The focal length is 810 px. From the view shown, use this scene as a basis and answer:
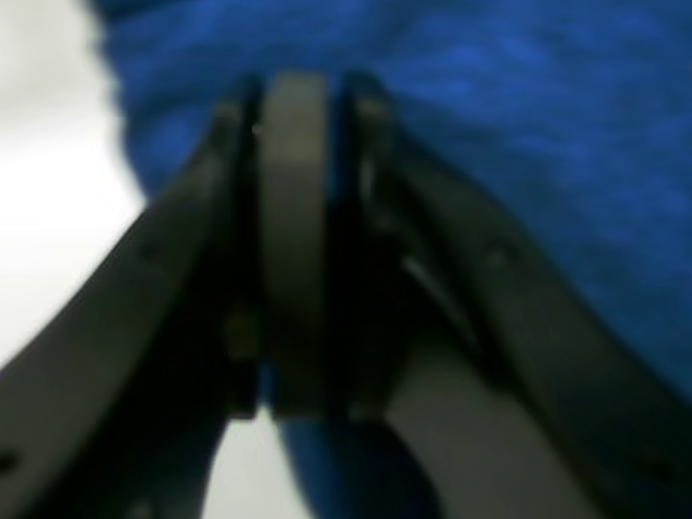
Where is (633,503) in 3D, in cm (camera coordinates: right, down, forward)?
(1.9, 1.6, 5.5)

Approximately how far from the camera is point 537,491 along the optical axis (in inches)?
2.57

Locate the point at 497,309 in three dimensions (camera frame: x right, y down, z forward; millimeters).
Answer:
(14, 4, 75)

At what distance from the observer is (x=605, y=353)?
7.0cm

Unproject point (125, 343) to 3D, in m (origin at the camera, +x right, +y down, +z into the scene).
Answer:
(-0.019, 0.007, 0.072)

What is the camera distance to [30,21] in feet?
0.519

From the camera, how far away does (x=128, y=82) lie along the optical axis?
150 millimetres

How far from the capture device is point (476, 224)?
0.087 metres

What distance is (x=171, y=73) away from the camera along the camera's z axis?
14.6cm

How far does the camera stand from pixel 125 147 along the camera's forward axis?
0.504ft

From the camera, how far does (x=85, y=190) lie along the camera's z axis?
15.8 cm

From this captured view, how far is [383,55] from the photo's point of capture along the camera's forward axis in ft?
0.453
